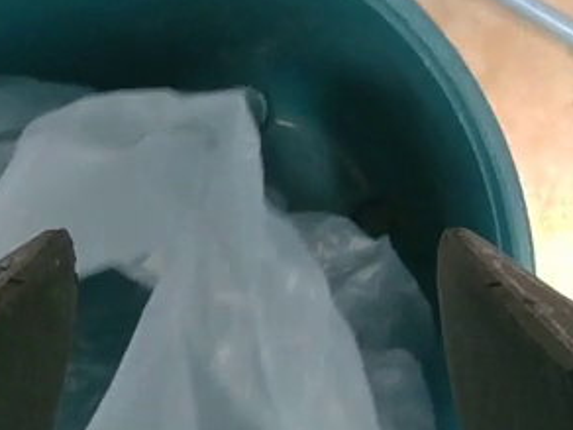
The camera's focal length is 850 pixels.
Query: Need the closer of the spot at 415,4 and the spot at 538,57 to the camera.
Result: the spot at 415,4
Query: distance from camera to the spot at 536,160? Answer in centimetres.
Result: around 50 cm
Query: Checking: how far is the spot at 20,32 from my camera right now? Answer in centimetres.
Result: around 30 cm
